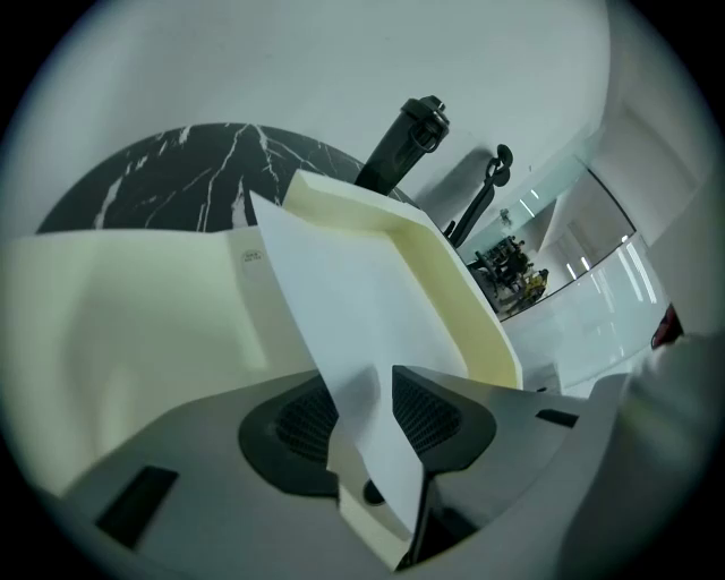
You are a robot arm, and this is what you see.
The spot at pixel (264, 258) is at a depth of 13.0 centimetres.
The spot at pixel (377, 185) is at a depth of 29.9 centimetres.
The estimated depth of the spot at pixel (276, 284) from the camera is 12.6 centimetres.
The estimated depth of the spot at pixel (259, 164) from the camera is 18.8 centimetres.
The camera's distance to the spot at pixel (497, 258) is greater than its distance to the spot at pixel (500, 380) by 361.0 centimetres.
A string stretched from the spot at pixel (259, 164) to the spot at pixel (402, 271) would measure 25.9 centimetres.
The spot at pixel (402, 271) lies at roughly 24.2 centimetres from the camera.
